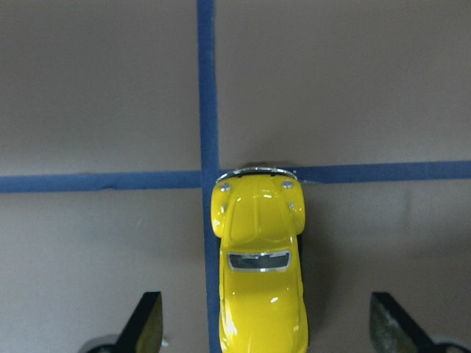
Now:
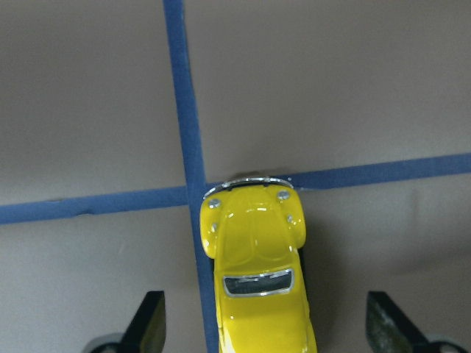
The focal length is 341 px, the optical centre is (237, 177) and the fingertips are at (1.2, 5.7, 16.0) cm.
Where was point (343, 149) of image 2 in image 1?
[345, 149]
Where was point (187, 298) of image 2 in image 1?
[193, 272]
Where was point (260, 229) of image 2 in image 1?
[264, 213]
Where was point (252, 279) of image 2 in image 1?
[253, 257]
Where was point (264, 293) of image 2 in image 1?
[263, 269]
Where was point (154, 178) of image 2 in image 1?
[173, 161]
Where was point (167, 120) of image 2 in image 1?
[190, 110]
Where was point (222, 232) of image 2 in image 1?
[230, 213]
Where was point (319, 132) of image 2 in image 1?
[325, 132]
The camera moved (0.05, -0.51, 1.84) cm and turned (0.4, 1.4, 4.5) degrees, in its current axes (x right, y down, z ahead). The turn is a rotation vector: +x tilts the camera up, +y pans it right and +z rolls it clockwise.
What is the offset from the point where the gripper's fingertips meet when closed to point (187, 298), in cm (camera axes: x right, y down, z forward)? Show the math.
In image 1: (193, 272)
Lens distortion: small
Without the rotation = (193, 272) rotated by (-0.4, -1.4, -4.5) degrees = (192, 278)
Disparity in y = 278 - 298 = -20 px
Pixels from centre = 278 - 177 = 101 px
Depth = (focal length × move down - pixels from centre × move ahead) / disparity = (341 × (-0.51) - 101 × 1.84) / (-20) = (-173.91 - 185.84) / (-20) = -359.75 / (-20) = 18.0 cm
Right of the camera = (x - centre x) × depth / focal length = (187 - 237) × 18.0 / 341 = -2.6 cm
Down from the camera = (y - centre y) × depth / focal length = (298 - 177) × 18.0 / 341 = 6.4 cm
From the fingertips = (right, down, depth) - fingertips = (-2.6, 6.4, 18.0) - (1.2, 5.7, 16.0) = (-3.8, 0.7, 2.0) cm
Would the fingertips close on that exact spot? no
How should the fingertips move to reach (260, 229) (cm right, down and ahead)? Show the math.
In image 1: (264, 213)
Lens distortion: small
Without the rotation = (264, 213) rotated by (-0.4, -1.4, -4.5) degrees = (258, 213)
Disparity in y = 213 - 229 = -16 px
Pixels from centre = 213 - 177 = 36 px
Depth = (focal length × move down - pixels from centre × move ahead) / disparity = (341 × (-0.51) - 36 × 1.84) / (-16) = (-173.91 - 66.24) / (-16) = -240.15 / (-16) = 15.0 cm
Right of the camera = (x - centre x) × depth / focal length = (260 - 237) × 15.0 / 341 = 1.0 cm
Down from the camera = (y - centre y) × depth / focal length = (229 - 177) × 15.0 / 341 = 2.3 cm
From the fingertips = (right, down, depth) - fingertips = (1.0, 2.3, 15.0) - (1.2, 5.7, 16.0) = (-0.2, -3.4, -1.0) cm
Would the fingertips close on that exact spot? no
